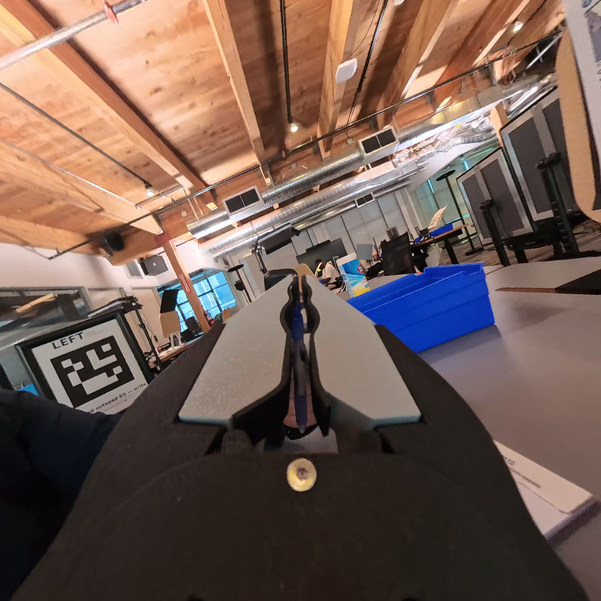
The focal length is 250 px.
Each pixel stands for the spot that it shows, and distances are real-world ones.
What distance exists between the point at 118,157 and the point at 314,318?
4.375m

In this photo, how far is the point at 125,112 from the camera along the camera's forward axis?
8.544ft

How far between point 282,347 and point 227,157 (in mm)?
4958

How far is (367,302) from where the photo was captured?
61.0 centimetres

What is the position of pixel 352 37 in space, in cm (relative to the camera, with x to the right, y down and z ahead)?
(53.2, -269.9, 260.9)

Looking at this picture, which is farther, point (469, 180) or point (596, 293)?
point (469, 180)

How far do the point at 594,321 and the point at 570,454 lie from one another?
0.236 meters

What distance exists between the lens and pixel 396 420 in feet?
0.209

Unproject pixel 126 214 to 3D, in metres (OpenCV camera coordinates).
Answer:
(-2.833, -1.397, 4.141)

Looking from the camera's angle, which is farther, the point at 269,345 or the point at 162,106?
the point at 162,106

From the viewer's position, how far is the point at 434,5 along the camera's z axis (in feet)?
9.372

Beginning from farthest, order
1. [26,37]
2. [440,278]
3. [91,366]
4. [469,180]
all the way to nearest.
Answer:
[26,37] > [469,180] > [91,366] > [440,278]

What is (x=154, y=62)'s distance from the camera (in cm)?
240.5

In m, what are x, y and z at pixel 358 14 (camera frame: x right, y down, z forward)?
(0.557, -2.724, 2.420)

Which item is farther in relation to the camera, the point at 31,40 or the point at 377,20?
the point at 377,20

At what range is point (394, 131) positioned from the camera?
451.0cm

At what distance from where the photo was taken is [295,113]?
3937 mm

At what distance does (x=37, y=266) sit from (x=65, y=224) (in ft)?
2.623

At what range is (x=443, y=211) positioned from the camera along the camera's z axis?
4.670 metres

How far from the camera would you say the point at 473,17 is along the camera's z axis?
3505 mm

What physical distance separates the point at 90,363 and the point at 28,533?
1.755 feet

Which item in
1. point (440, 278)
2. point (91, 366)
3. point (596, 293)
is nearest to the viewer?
point (596, 293)

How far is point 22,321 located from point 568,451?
517.0cm
